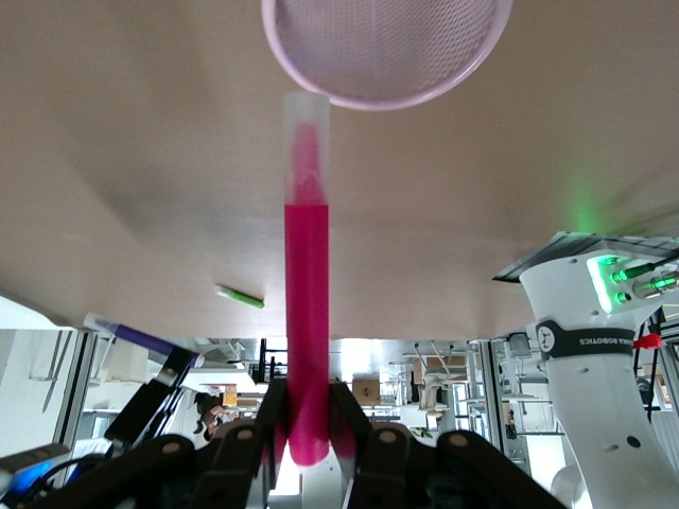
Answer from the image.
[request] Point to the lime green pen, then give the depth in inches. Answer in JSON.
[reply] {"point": [239, 297], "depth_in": 31.0}
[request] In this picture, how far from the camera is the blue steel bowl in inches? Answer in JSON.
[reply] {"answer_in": null}
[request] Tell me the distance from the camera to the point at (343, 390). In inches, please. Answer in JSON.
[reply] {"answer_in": 5.8}
